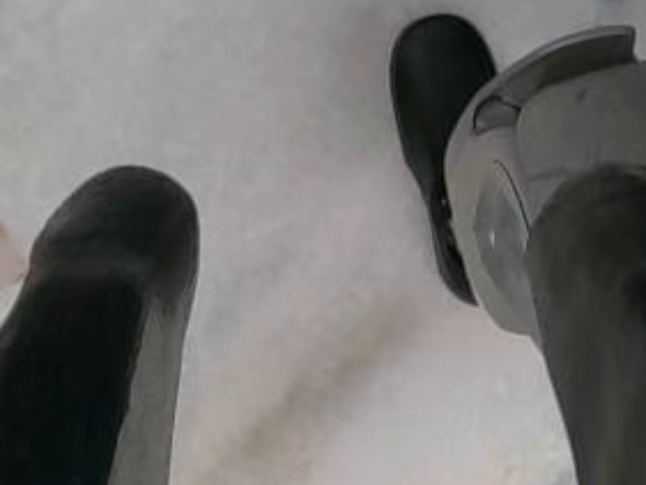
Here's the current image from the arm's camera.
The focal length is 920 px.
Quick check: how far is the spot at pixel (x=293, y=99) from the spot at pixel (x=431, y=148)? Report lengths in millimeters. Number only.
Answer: 95
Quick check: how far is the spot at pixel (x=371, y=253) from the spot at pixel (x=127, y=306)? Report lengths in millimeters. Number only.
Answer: 547
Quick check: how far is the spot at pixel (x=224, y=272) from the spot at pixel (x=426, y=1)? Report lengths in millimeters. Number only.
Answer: 221
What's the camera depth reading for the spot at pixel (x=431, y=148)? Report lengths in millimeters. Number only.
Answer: 572
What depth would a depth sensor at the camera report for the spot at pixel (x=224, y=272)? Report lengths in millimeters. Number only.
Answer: 623
